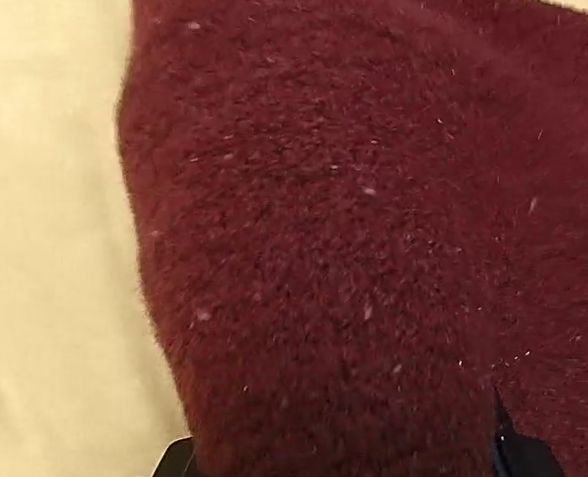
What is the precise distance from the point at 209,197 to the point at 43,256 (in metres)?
0.102

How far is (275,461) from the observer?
73mm

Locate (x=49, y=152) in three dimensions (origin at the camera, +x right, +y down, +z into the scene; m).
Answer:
(-0.091, -0.032, 0.176)

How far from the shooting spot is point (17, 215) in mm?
168

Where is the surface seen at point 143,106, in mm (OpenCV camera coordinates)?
(-35, -30, 112)

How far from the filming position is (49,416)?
5.84 inches

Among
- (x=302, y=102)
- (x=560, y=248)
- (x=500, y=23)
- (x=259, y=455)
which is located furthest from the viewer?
(x=500, y=23)

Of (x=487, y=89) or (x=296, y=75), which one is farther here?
(x=487, y=89)

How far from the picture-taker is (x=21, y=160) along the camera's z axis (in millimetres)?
174

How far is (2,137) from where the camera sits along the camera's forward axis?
0.576 feet

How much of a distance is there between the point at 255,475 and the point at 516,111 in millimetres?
113

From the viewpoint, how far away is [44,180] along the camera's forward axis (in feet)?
0.566

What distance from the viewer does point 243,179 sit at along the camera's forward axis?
92 millimetres

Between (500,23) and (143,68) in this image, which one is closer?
(143,68)

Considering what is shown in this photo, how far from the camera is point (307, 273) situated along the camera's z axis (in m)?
0.081

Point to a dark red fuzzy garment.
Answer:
(419,230)

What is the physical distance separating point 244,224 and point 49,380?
108mm
